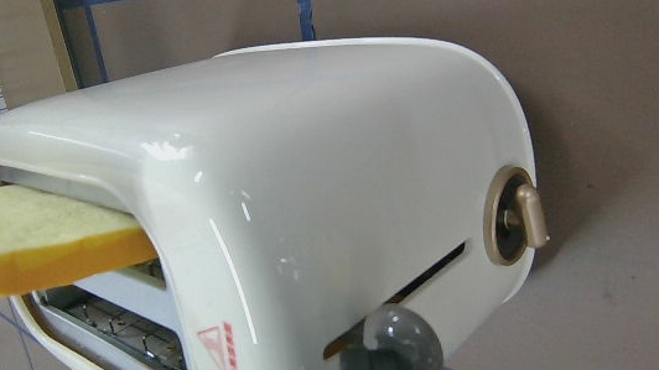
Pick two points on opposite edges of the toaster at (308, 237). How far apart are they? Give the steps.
Physical size ≈ 25.3 cm
Edges: (16, 311), (534, 180)
Apparent size = √((534 − 16)² + (311 − 180)²) = 534 px
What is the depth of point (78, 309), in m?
0.280
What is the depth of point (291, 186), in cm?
15.9
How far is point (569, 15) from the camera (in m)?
0.227
